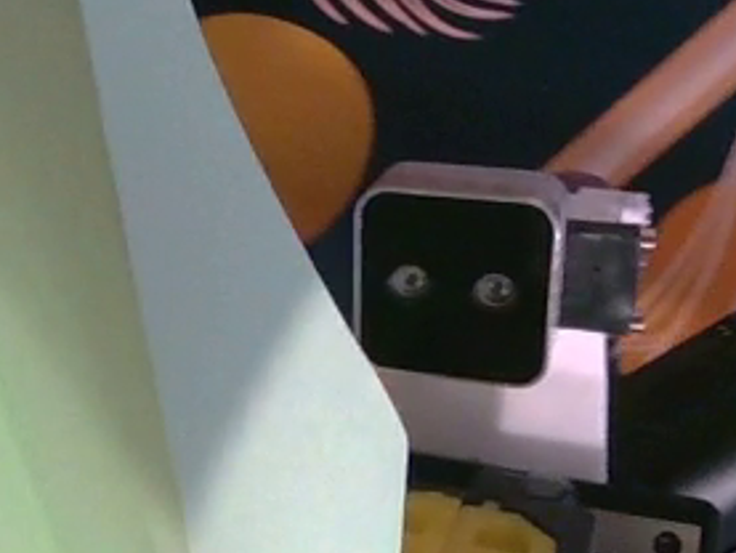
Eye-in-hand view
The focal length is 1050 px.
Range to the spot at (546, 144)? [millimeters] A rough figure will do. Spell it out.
Seven hundred sixteen millimetres.

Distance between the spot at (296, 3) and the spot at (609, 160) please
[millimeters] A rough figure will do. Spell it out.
Two hundred forty-four millimetres.

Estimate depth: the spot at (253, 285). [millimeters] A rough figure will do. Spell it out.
One hundred eighteen millimetres.

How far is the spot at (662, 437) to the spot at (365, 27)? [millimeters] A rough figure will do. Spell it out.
Five hundred four millimetres.

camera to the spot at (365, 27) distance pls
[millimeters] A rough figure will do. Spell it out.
Seven hundred thirty-four millimetres.

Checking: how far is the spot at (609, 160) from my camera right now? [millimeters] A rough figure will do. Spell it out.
Seven hundred ten millimetres.

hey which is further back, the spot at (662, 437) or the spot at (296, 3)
The spot at (296, 3).

